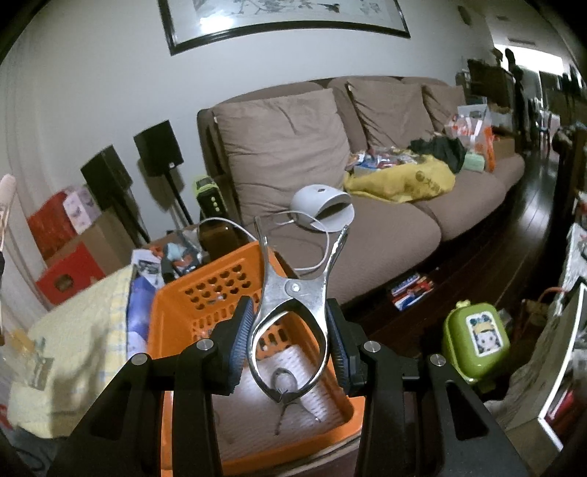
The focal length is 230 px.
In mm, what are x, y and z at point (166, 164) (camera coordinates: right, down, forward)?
(-527, -342, 843)

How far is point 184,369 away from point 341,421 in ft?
0.699

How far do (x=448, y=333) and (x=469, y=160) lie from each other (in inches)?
30.99

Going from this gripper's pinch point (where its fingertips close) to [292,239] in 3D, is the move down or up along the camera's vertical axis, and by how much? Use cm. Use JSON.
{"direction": "up", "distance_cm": 4.7}

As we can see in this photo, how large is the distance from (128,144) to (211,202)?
0.825 metres

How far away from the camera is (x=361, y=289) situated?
1.791ft

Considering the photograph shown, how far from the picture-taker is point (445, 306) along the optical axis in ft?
2.378

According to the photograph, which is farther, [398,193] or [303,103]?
[303,103]

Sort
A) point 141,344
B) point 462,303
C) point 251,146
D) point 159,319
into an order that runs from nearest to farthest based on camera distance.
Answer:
point 141,344
point 159,319
point 462,303
point 251,146

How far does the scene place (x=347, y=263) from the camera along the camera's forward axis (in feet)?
1.801

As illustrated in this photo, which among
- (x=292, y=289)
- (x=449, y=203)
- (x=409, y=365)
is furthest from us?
(x=449, y=203)

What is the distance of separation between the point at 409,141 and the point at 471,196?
0.474m

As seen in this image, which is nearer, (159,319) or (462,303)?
(159,319)

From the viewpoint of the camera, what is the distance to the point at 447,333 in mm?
508

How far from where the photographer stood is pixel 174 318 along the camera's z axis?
0.361 m

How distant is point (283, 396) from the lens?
3.53 inches

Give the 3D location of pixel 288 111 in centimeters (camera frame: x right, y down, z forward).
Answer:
(0.5, -55.3, 83.6)

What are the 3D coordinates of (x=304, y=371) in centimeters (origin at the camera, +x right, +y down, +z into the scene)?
(2.1, 15.6, 24.3)

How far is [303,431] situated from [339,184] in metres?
0.831

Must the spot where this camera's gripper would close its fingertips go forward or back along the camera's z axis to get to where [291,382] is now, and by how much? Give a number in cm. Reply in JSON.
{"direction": "forward", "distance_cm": 10.4}

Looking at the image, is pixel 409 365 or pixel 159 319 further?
pixel 159 319

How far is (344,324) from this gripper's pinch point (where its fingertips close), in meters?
0.043

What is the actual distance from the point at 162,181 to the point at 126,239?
1.162 ft

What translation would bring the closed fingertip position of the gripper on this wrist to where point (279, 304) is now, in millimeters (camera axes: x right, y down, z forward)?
(-5, -6, -19)

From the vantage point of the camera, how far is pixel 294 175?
32.54 inches

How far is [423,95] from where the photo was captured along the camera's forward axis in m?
0.980

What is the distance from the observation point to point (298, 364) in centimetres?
25.2
